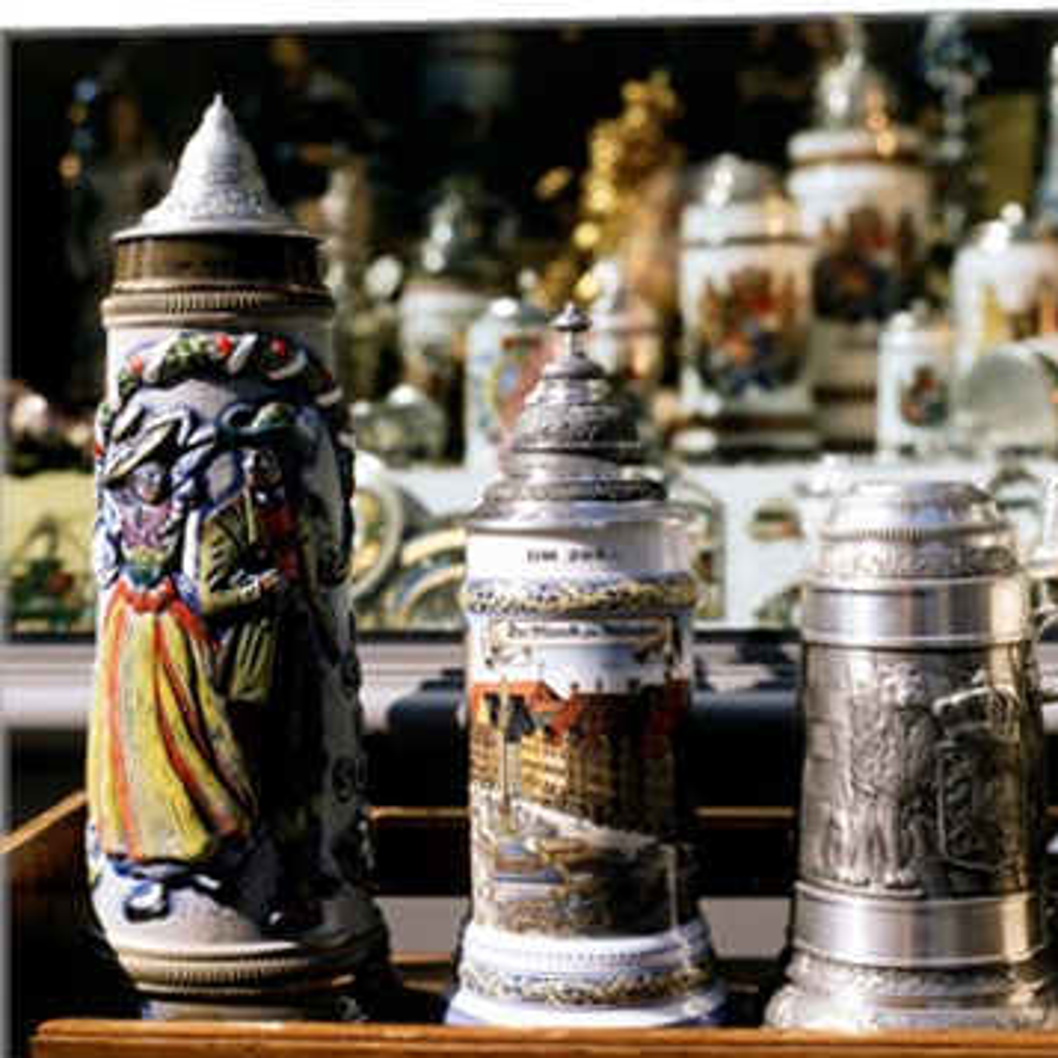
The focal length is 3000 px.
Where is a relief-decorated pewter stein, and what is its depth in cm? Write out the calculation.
Pixel: (229, 614)
Edge pixels: (211, 108), (238, 1015)
Size in the image = sqrt((238 - 211)^2 + (1015 - 108)^2) = 907 px
True size ≈ 29.1 cm
Depth = focal length * true size / size in the image = 3000 * 29.1 / 907 = 96.3 cm
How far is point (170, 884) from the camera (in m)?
0.966
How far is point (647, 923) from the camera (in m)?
0.970
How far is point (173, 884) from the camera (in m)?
0.966
